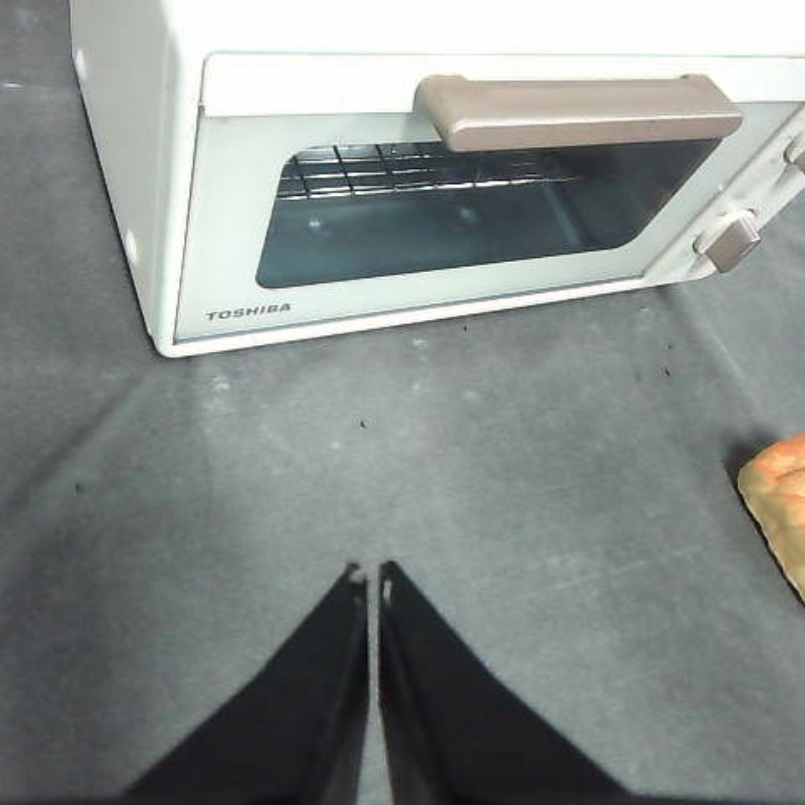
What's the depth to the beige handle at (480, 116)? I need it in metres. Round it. It's about 0.26 metres away.
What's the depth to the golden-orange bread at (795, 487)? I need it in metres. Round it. It's about 0.43 metres away.
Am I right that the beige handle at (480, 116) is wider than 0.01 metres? yes
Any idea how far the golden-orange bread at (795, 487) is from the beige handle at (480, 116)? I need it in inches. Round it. About 12 inches.
